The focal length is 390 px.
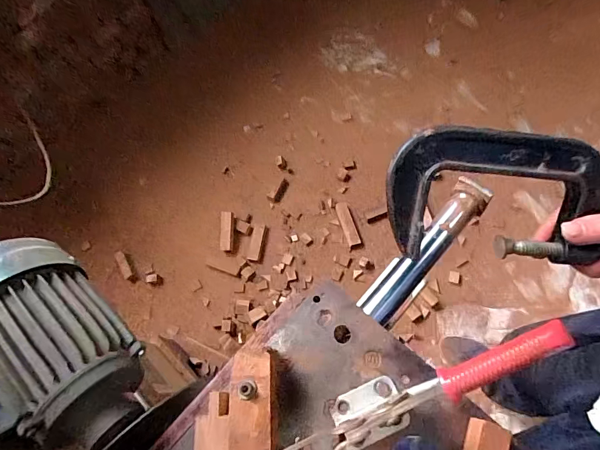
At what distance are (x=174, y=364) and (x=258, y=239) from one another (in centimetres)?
49.7

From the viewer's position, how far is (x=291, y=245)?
1.356 m

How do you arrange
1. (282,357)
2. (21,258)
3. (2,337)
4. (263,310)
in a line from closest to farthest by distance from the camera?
(282,357)
(2,337)
(21,258)
(263,310)

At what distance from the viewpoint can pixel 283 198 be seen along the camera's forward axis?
1.441m

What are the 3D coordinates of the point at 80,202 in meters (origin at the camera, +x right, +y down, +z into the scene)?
(-0.820, -0.085, 1.446)

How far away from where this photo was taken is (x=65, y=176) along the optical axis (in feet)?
4.680

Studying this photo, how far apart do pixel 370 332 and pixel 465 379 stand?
139 millimetres

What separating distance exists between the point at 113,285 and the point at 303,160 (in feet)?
2.677

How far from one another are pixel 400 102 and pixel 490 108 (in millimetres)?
383

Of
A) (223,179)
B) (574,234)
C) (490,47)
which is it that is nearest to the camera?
(574,234)

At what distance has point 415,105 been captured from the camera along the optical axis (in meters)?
1.595

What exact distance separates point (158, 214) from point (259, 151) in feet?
1.515

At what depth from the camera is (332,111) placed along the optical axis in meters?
1.665

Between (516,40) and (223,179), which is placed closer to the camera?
(223,179)

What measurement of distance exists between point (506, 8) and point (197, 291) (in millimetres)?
1723

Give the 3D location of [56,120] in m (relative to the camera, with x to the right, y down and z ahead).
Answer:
(-0.886, -0.377, 1.403)

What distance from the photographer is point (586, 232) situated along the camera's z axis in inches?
12.36

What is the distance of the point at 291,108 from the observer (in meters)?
1.666

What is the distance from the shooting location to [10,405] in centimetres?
42.9

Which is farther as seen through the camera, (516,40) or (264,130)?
(516,40)

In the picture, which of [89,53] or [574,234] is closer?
[574,234]

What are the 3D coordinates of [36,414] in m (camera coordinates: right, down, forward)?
(-0.290, 0.208, 0.424)

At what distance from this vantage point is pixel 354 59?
5.732 feet
